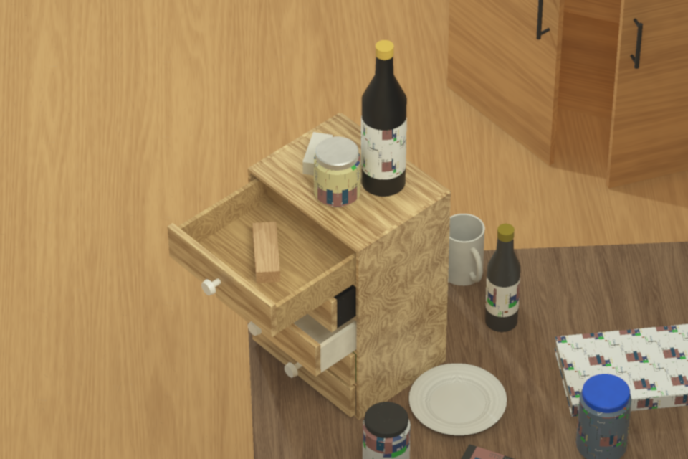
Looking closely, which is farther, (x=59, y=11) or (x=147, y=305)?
(x=59, y=11)

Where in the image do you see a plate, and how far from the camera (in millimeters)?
[457,399], 4856 millimeters

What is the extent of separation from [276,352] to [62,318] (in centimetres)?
117.6

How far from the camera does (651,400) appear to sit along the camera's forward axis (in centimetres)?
482.8

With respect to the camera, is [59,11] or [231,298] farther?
[59,11]

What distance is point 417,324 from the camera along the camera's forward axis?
4796 mm

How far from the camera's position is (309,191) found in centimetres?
464.9

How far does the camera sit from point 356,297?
4622 mm

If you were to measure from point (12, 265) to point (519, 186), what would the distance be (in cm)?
117.6

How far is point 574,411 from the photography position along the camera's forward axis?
482.1 cm

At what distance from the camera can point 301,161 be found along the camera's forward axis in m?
4.70

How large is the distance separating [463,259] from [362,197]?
1.456 ft

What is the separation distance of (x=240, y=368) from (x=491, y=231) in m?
0.70

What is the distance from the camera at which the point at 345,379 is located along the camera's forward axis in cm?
476.8

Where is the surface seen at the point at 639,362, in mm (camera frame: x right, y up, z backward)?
(529, -238, -4883)

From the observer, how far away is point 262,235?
15.246 feet

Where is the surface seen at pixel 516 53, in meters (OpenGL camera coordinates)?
(0.394, 0.402, -6.228)

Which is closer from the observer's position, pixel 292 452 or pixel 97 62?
pixel 292 452

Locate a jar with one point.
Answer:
(337,172)
